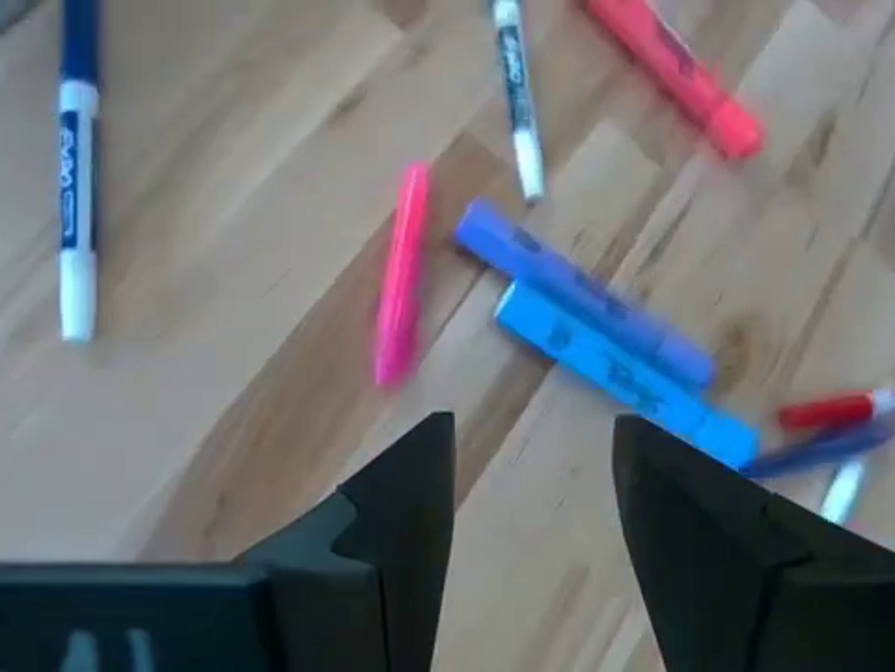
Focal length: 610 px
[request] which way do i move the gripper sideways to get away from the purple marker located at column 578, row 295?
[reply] Left.
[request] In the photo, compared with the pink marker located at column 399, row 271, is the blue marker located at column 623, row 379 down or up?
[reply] Down.
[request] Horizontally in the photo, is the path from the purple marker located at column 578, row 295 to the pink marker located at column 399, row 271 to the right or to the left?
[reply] Left.
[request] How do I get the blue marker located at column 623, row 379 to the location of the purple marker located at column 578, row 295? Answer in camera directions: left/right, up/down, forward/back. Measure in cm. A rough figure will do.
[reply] Left: 2 centimetres, up: 3 centimetres, forward: 0 centimetres.
